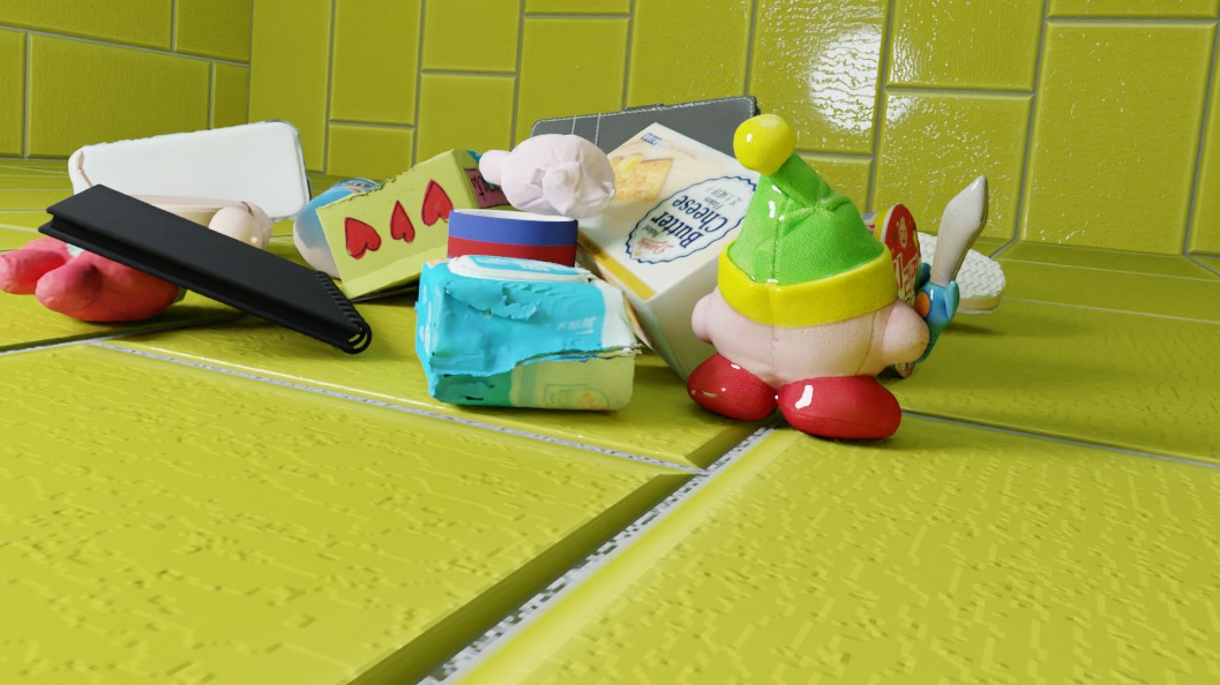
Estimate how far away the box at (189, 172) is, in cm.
97.2
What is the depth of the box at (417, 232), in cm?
81.4
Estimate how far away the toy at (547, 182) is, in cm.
60.0
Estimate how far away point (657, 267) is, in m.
0.60
